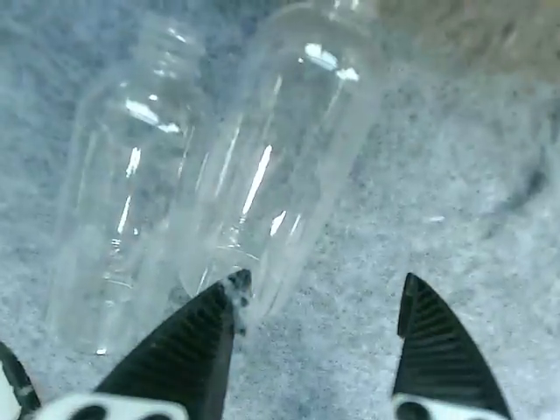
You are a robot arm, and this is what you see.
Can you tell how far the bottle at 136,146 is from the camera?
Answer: 5.8 inches
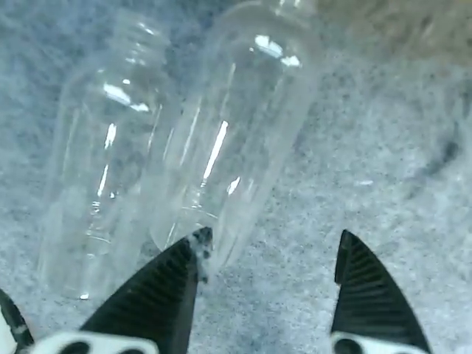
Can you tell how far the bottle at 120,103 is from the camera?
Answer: 5.6 inches
